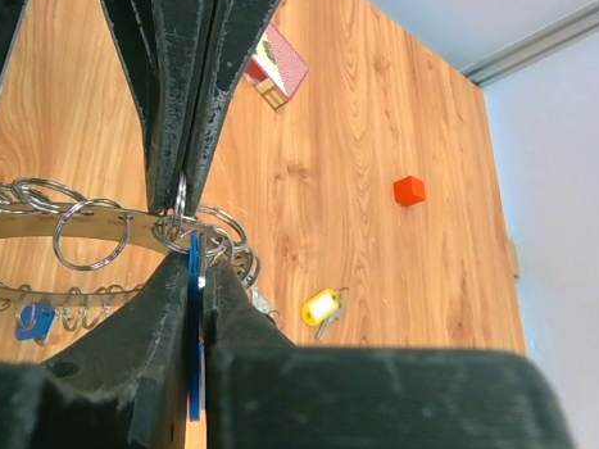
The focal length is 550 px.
Point <73, 57> has a depth from the camera of 0.394 meters.
distance from point <73, 57> to point <222, 19> is roughly 0.314 meters
In this image, point <364, 51> is behind point <89, 64> by roughly 0.305 meters.
Between point <508, 268> and point <222, 19>, the one lying at greater depth is point <508, 268>.
Of point <121, 101> and point <529, 134>, the one nearer the lens is point <121, 101>.
A string stretched from point <529, 134> to point <508, 268> would measure 0.220 meters.
Measured point to point, point <89, 64> and point <121, 101> are 0.037 meters apart.
